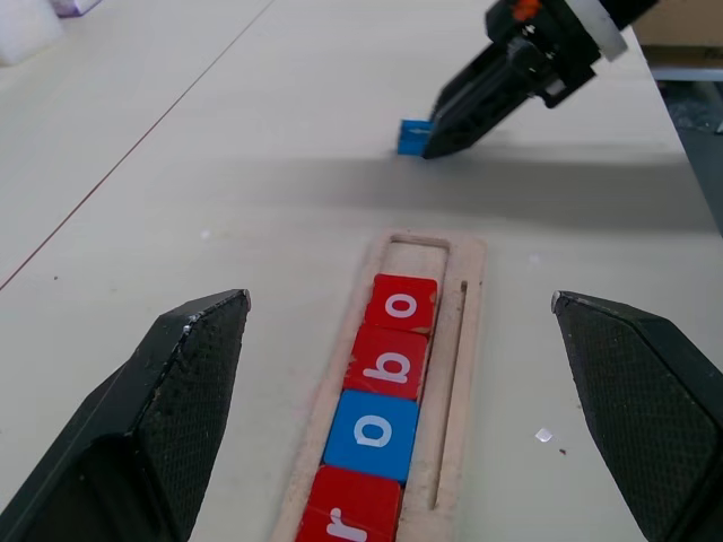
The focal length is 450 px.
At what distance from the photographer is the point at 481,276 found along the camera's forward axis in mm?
213

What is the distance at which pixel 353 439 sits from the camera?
16.1 cm

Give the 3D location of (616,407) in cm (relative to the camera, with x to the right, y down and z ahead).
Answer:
(4.6, 2.4, 7.8)

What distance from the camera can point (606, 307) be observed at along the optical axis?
0.08 meters

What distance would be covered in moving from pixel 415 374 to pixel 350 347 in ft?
0.10

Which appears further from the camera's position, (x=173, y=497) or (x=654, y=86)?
(x=654, y=86)

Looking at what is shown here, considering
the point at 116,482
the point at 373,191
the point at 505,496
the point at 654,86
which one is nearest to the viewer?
the point at 116,482

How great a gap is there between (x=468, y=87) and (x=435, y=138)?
0.03 meters

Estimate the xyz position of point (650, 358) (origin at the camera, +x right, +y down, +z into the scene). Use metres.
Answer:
(0.046, 0.013, 0.069)

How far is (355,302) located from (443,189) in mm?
96

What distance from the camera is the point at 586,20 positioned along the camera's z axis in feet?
0.67

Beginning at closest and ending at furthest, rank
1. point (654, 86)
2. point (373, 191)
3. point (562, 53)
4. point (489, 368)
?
point (489, 368)
point (562, 53)
point (373, 191)
point (654, 86)

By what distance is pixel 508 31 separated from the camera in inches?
8.81

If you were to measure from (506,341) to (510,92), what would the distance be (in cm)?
13.5

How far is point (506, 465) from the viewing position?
15.6cm

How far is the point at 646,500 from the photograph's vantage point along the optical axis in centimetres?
7.1

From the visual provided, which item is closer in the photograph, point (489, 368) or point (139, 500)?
point (139, 500)

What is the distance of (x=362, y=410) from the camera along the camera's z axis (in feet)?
0.55

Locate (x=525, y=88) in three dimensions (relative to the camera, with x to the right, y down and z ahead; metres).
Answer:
(0.087, -0.099, 0.231)

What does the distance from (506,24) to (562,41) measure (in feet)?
0.10

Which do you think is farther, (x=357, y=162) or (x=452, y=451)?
(x=357, y=162)

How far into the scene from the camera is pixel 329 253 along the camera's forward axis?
230 mm
